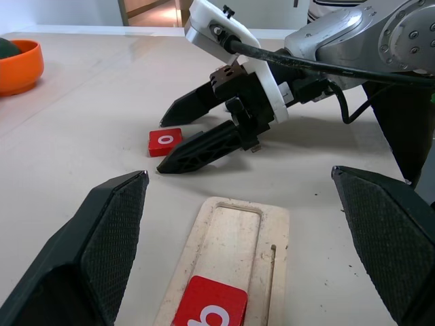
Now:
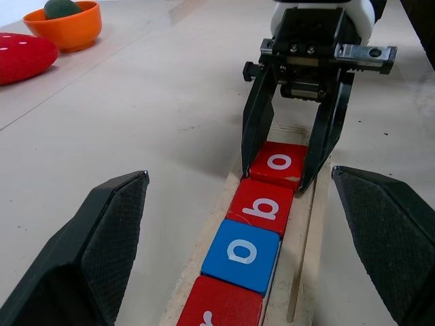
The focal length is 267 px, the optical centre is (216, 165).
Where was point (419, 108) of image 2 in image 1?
hidden
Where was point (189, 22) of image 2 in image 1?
[142, 63]
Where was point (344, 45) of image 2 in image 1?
moved
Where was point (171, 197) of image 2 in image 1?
hidden
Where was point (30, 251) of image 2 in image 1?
out of view
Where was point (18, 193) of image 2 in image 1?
out of view
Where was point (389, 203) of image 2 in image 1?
on the gripper
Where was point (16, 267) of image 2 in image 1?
out of view
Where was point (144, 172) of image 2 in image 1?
on the gripper
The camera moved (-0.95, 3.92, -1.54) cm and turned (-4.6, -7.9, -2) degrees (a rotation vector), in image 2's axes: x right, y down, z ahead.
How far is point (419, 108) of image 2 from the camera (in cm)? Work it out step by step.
Match in image 1: hidden, so can't triangulate
Estimated depth ~ 20.7 cm
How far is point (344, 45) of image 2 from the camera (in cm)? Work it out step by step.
Match in image 1: it moved, so can't triangulate
Estimated depth ~ 14.3 cm
